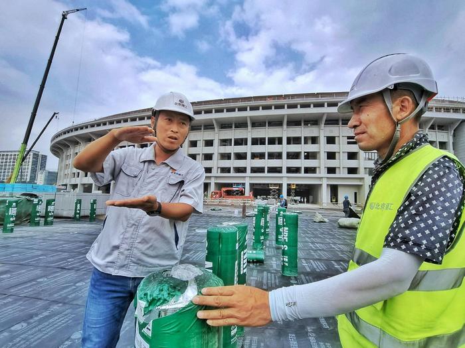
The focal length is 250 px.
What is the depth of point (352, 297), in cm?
112.2
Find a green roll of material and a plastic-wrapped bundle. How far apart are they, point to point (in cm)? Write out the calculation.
Green roll of material: at (242, 260), depth ≈ 190.7 cm
Plastic-wrapped bundle: at (289, 244), depth ≈ 392.3 cm
Difference in the image plane ≈ 95.4 cm
Depth difference = 392.3 − 190.7 = 201.6 cm
Total distance = √(difference in the image plane² + depth difference²) = √(95.4² + 201.6²) = 223.0 cm
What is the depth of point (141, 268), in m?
1.59
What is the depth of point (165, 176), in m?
1.70
